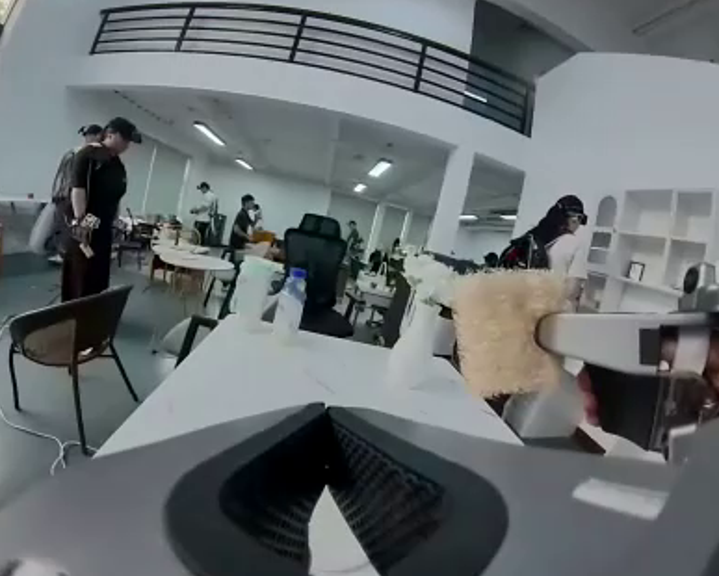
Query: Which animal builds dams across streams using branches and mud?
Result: Beavers build dams across streams using branches and mud.
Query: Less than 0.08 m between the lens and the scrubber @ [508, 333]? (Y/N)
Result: N.
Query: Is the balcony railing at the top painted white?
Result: No, it's black.
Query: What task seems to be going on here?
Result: A robot seems to be holding a tan sponge-like pad over a white table, perhaps to wipe it.
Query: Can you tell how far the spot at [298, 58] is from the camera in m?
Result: 2.93 m.
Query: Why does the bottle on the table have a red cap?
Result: The cap on the bottle is actually blue, not red.
